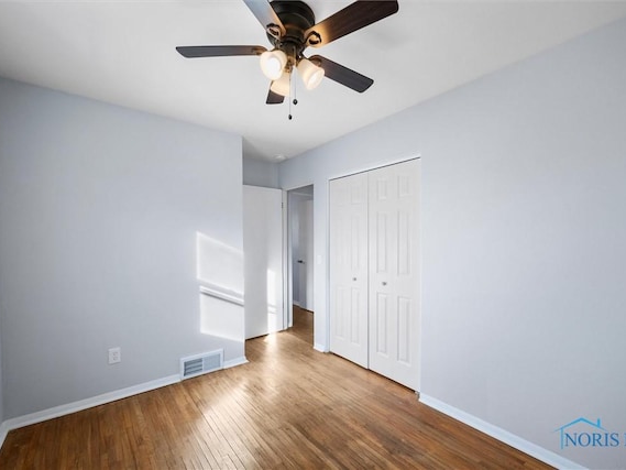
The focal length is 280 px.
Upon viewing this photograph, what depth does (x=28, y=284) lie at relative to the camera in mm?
2154

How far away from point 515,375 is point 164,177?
3.22 m

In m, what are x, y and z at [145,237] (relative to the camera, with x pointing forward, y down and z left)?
(2.61, 0.02, 1.50)

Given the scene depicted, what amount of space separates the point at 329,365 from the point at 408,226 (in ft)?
5.61

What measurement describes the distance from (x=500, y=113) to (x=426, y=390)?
7.22 feet

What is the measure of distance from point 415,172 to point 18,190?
10.1 feet

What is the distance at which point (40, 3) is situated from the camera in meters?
1.44

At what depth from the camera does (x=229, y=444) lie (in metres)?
1.88

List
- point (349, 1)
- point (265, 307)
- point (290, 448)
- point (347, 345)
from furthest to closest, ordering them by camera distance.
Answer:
point (265, 307), point (347, 345), point (290, 448), point (349, 1)

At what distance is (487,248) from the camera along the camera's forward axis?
195 cm

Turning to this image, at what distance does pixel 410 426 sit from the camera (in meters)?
2.02

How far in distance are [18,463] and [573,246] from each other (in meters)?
3.54

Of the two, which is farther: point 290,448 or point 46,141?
point 46,141

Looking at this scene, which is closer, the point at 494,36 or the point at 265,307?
the point at 494,36

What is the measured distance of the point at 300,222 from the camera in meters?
5.43

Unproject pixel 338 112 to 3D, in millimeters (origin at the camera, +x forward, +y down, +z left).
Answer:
(2570, -1116, -239)

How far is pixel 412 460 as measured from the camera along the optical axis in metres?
1.70

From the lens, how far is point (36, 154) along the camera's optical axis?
2.20m

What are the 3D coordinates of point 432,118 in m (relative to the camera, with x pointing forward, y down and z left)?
(2.28, -0.96, -0.99)

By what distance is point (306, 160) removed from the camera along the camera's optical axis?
3744 millimetres

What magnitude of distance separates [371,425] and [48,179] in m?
3.04

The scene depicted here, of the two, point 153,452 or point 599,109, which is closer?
point 599,109

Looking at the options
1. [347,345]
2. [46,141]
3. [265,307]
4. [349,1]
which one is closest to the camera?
[349,1]
